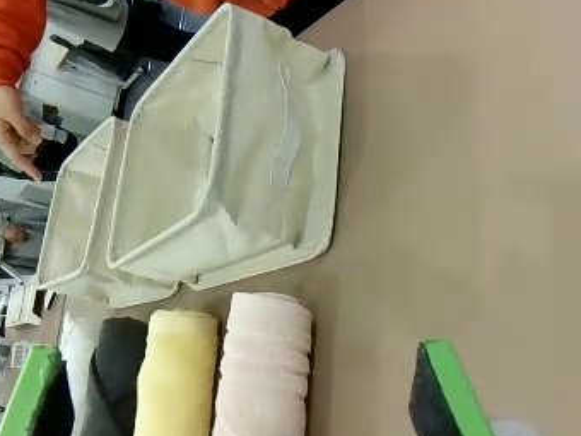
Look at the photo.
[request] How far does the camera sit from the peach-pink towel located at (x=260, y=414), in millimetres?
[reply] 482 millimetres
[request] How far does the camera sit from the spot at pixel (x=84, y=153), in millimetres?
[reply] 939 millimetres
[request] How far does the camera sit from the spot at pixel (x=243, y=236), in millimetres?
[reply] 530 millimetres
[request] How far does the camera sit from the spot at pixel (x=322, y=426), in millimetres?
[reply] 497 millimetres
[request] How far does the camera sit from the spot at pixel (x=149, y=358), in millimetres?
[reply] 647 millimetres
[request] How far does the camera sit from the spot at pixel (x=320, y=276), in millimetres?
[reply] 555 millimetres
